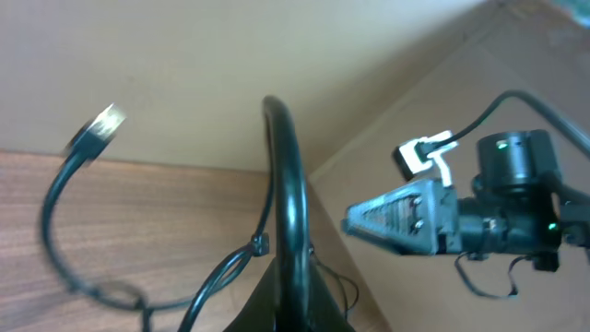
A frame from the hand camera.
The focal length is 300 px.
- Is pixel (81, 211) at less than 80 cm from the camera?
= Yes.
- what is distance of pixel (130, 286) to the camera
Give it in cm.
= 46.7
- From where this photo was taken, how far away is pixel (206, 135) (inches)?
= 25.8
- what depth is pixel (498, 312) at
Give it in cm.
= 70.1
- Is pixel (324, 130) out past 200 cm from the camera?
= No.
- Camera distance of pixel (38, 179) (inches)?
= 18.7
